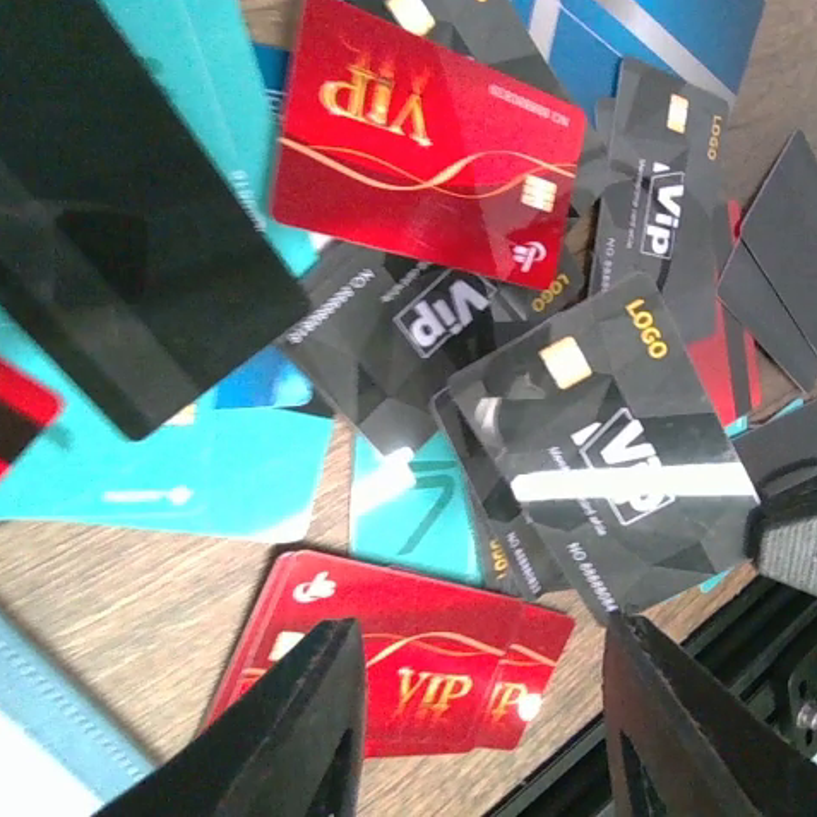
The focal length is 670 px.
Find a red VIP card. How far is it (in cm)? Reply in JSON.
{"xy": [418, 153], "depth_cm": 17.4}
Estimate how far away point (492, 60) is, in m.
0.180
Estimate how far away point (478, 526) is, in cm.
21.4
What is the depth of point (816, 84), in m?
0.264
